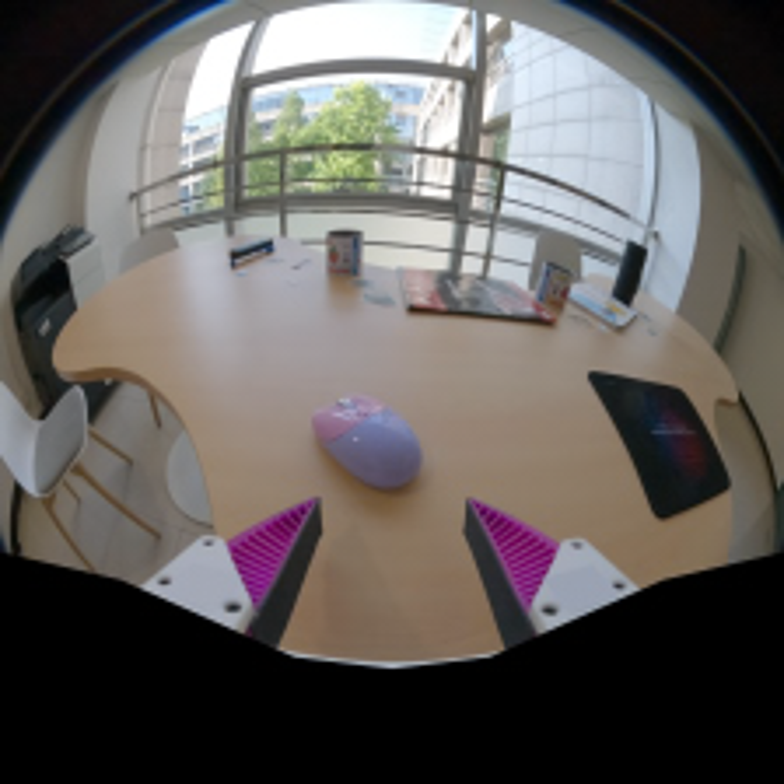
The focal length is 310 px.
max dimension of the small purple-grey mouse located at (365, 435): 8.3 cm
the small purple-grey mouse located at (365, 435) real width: 5.7 cm
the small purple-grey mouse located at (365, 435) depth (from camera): 22.6 cm
